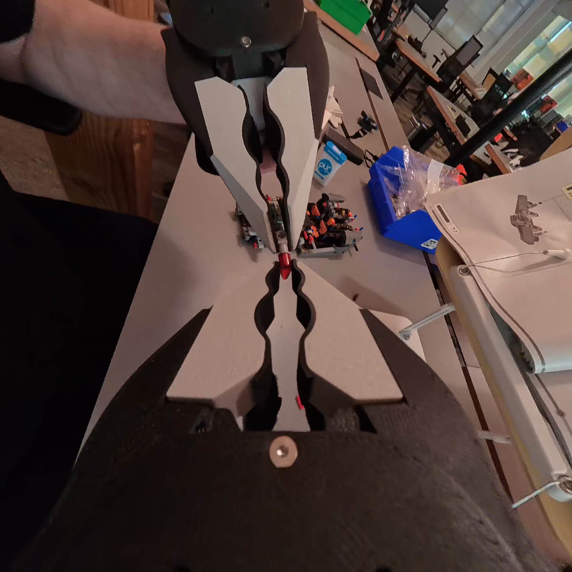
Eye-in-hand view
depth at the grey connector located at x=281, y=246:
14.5 cm
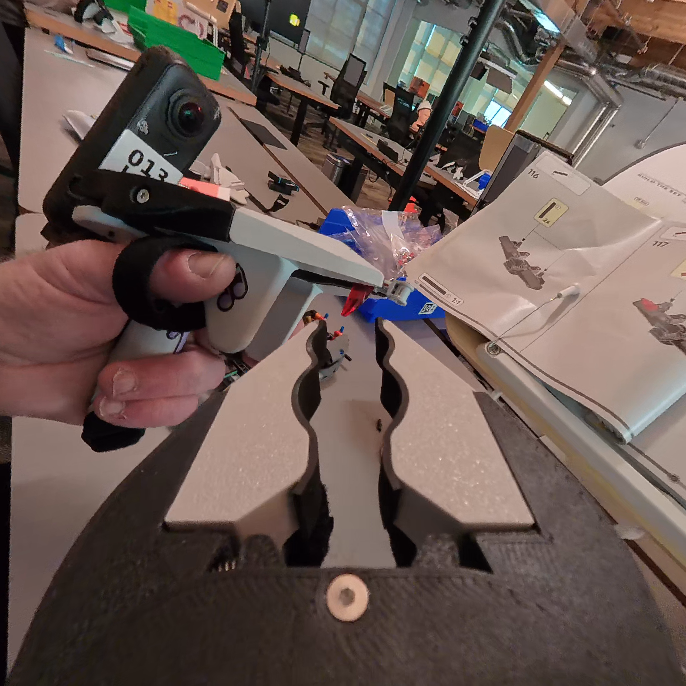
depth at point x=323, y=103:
392.2 cm
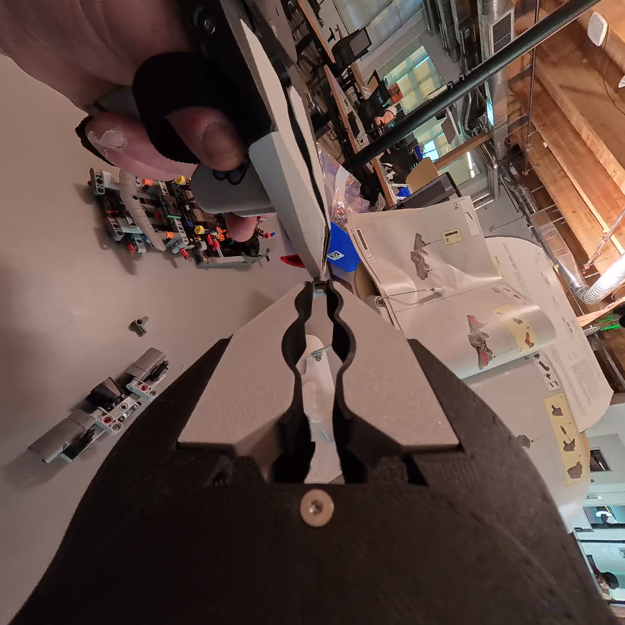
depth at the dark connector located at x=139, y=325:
27.2 cm
